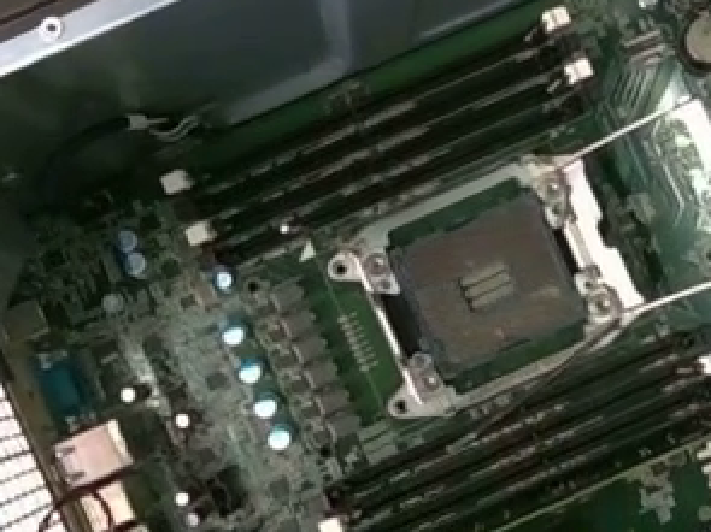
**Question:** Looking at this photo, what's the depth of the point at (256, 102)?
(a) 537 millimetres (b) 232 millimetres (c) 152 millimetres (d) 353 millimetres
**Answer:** d

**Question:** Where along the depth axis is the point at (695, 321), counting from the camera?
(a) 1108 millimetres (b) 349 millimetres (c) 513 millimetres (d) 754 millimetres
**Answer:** b

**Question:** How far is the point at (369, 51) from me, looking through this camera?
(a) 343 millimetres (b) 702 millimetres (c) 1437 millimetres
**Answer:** a

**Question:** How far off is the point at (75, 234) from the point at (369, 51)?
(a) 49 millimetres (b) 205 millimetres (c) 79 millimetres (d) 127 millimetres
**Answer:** d

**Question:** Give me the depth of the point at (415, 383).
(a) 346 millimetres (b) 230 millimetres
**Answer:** a

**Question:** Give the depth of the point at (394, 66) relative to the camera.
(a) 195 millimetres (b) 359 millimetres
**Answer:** b

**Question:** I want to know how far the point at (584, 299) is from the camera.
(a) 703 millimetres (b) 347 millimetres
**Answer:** b

